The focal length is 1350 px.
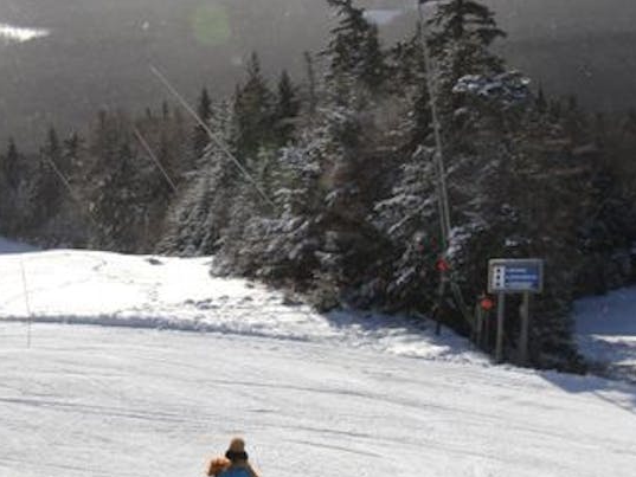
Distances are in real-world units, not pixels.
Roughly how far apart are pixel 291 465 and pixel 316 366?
6677 mm

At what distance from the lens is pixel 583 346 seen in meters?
37.8

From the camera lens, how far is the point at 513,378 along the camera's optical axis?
83.0 ft

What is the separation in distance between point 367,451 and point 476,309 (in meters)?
12.2

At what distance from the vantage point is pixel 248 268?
3718cm

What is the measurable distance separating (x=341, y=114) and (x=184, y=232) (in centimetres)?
2568

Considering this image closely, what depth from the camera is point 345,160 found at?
35.1 meters

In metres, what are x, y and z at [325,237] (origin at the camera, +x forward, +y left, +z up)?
(34.88, -0.18, 0.03)

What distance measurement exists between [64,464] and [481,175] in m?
16.2

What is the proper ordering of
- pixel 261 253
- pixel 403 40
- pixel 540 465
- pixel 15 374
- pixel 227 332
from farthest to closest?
pixel 403 40 > pixel 261 253 > pixel 227 332 > pixel 15 374 > pixel 540 465

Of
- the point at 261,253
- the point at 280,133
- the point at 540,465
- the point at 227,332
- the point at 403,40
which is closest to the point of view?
the point at 540,465

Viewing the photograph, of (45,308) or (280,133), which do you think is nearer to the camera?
(45,308)

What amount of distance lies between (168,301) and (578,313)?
88.1 feet

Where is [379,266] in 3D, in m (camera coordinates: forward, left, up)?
(33.33, -1.52, -0.70)

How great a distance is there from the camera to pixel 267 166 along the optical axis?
177ft

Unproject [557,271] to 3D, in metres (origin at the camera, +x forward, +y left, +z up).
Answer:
(32.27, -5.72, -0.79)

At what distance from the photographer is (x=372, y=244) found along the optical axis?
3382 centimetres

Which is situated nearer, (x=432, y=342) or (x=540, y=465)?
(x=540, y=465)

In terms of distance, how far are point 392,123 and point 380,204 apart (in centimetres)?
335

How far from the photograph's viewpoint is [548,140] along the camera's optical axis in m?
32.6

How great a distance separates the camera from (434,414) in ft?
72.9

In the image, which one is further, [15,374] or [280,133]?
[280,133]

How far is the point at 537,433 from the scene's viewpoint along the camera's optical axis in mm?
21126
